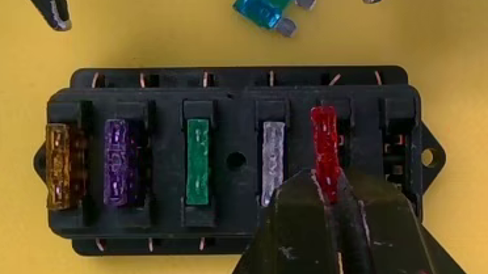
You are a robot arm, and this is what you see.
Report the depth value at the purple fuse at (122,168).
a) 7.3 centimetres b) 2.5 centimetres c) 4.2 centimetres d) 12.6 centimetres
d)
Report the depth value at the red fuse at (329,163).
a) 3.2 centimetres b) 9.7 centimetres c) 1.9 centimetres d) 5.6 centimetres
b)
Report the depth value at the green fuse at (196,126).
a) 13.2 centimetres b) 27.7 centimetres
a)
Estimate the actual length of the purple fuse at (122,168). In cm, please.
2.1 centimetres
